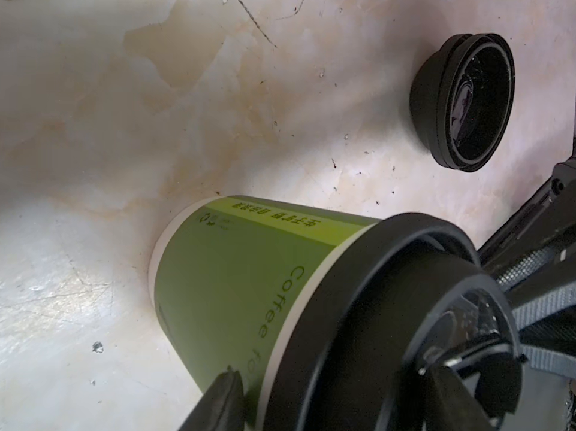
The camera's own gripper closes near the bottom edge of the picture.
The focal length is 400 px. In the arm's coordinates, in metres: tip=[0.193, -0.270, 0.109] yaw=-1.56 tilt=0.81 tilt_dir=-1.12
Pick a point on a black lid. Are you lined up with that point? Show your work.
Black lid: pixel (453, 81)
Spot straight below the gripper: (326, 398)
Offset right in the picture ≈ 0.175 m
Offset up in the picture ≈ 0.075 m
Picture right, in the arm's axes = (cos(yaw), sin(yaw)) = (cos(-1.56), sin(-1.56)) = (0.011, -1.000)
Picture up, in the arm's axes = (-sin(yaw), cos(yaw)) = (1.000, 0.011)
Move = offset right × picture right + offset up × picture up = 0.175 × (0.011, -1.000) + 0.075 × (1.000, 0.011) = (0.077, -0.174) m
Target = tip + move = (0.193, -0.270) + (0.077, -0.174) = (0.270, -0.444) m
Distance to move = √(0.077² + (-0.174)²) = 0.190 m
Lined up (within 0.02 m)? 0.190 ≥ 0.02, so no
